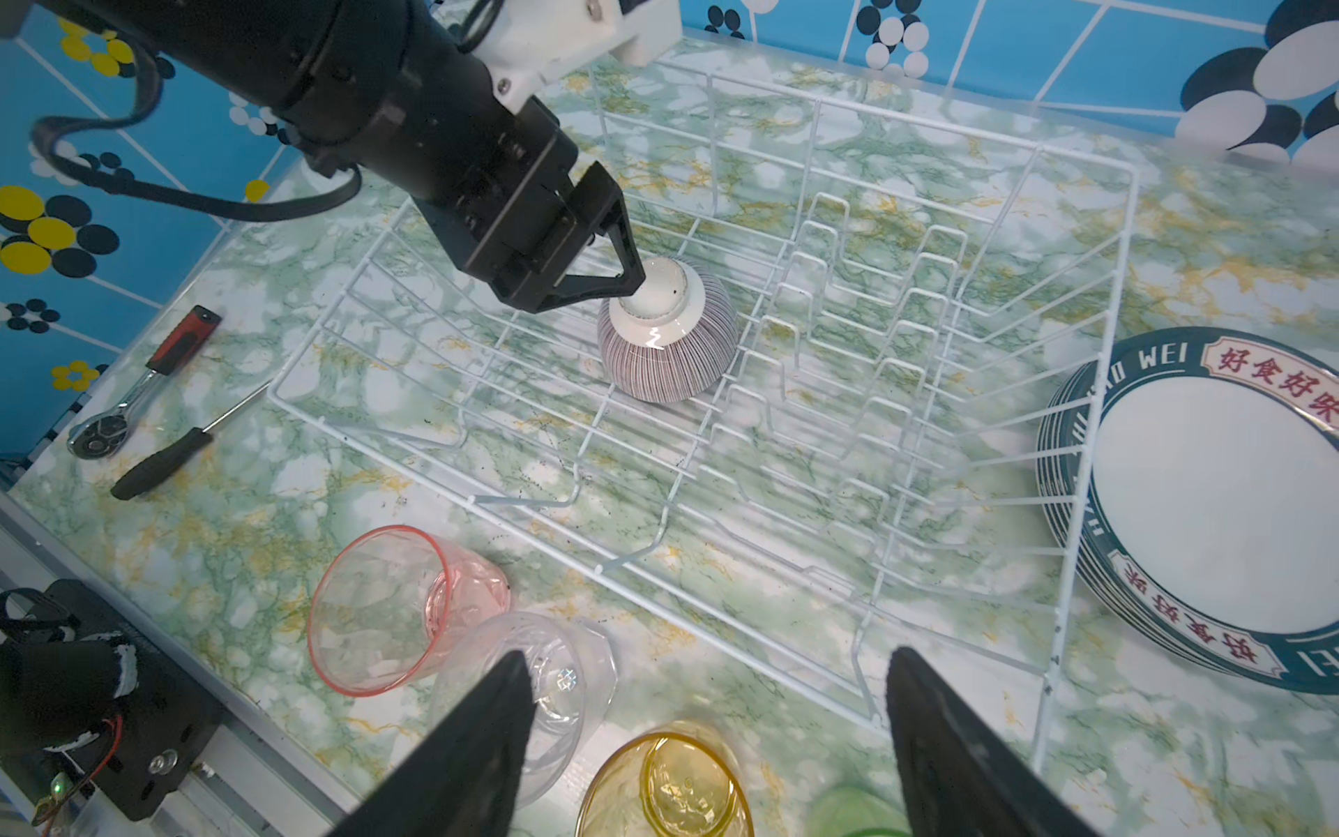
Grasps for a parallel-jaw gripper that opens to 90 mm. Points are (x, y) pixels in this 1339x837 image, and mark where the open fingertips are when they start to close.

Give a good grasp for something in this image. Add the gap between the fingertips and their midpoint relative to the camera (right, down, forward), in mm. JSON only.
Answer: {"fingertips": [[396, 702], [481, 545]], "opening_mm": 90, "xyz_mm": [-163, 122, 284]}

